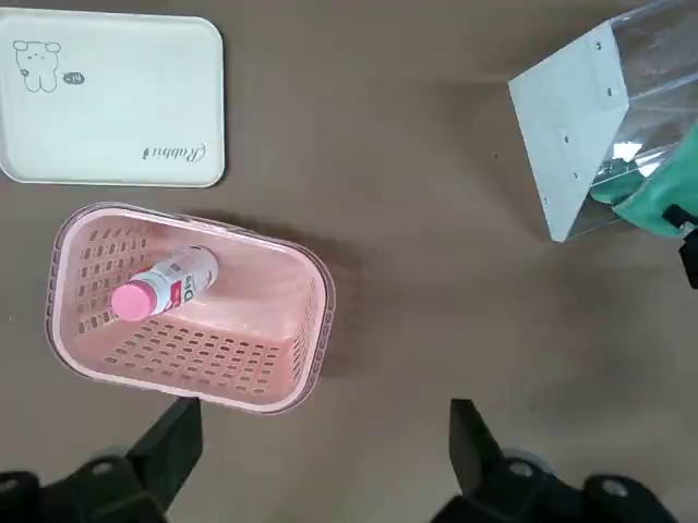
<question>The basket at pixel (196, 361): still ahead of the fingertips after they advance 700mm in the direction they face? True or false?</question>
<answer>False.</answer>
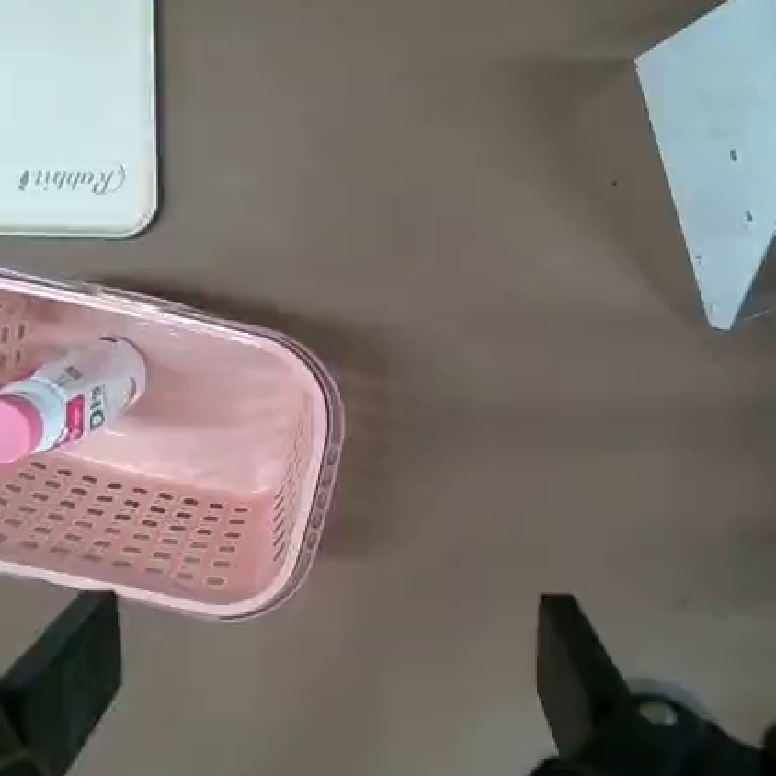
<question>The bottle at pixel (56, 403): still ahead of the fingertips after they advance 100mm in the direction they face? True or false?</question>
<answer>True.</answer>
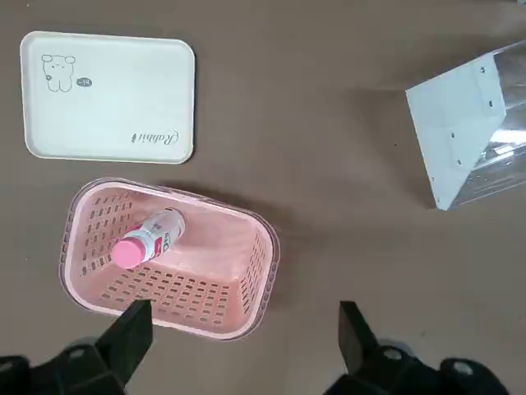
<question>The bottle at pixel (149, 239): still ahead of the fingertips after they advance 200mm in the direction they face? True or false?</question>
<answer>True.</answer>
